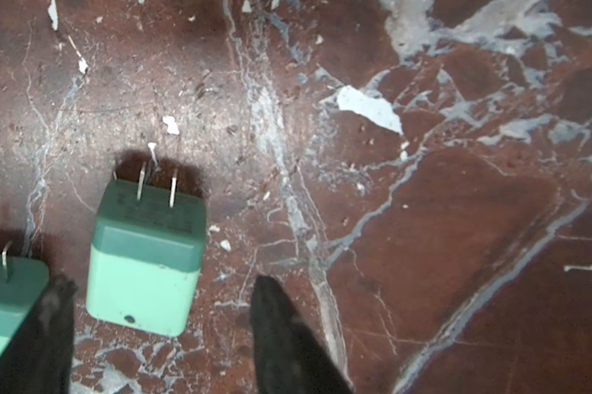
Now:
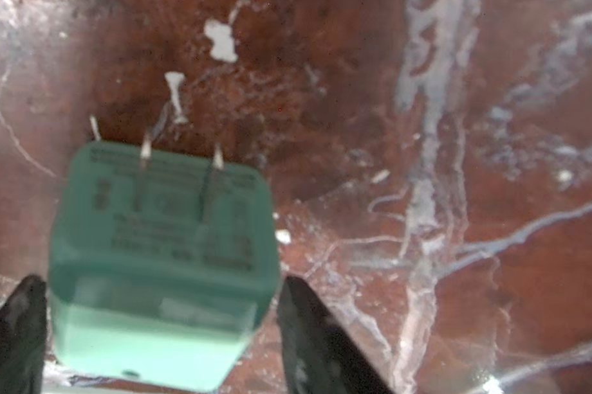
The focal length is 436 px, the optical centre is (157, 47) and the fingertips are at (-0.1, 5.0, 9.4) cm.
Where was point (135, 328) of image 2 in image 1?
[133, 267]
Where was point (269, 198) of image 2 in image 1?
[208, 212]
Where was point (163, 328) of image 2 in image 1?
[148, 267]
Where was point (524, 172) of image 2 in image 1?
[338, 186]
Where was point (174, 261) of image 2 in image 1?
[153, 227]
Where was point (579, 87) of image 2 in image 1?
[339, 134]
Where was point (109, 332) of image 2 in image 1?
[119, 271]
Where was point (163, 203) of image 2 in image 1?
[150, 205]
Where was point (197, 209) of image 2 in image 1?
[167, 208]
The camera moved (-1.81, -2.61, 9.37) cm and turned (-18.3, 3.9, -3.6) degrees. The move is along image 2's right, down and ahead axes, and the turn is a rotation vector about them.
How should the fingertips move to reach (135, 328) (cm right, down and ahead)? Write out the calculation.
Match in image 1: (133, 267)
Lens distortion: small
With the camera's turn undone = (133, 267) rotated by (18.3, -3.9, 3.6) degrees = (98, 110)
Shift in y = 110 − 328 = -218 px
Pixels from centre = 110 − 47 = 63 px
Depth = (focal length × move down − pixels from centre × move ahead) ÷ shift = (436 × (-2.61) − 63 × 9.37) ÷ (-218) = (-1137.96 − 590.31) ÷ (-218) = -1728.27 ÷ (-218) = 7.9 cm
Right of the camera ≈ -0.4 cm
Down from the camera ≈ 4.8 cm
From the fingertips = (right, down, depth) − fingertips = (-0.4, 4.8, 7.9) − (-0.1, 5.0, 9.4) = (-0.3, -0.2, -1.5) cm
Between the fingers? yes
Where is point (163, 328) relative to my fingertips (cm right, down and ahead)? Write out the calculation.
Match in image 1: (148, 267)
Lens distortion: small
With the camera's turn undone = (148, 267) rotated by (18.3, -3.9, 3.6) degrees = (112, 111)
Shift in y = 111 − 328 = -217 px
Pixels from centre = 111 − 47 = 64 px
Depth = (focal length × move down − pixels from centre × move ahead) ÷ shift = (436 × (-2.61) − 64 × 9.37) ÷ (-217) = (-1137.96 − 599.68) ÷ (-217) = -1737.64 ÷ (-217) = 8.0 cm
Right of the camera ≈ 0.1 cm
Down from the camera ≈ 4.8 cm
From the fingertips = (right, down, depth) − fingertips = (0.1, 4.8, 8.0) − (-0.1, 5.0, 9.4) = (0.2, -0.2, -1.4) cm
Between the fingers? yes
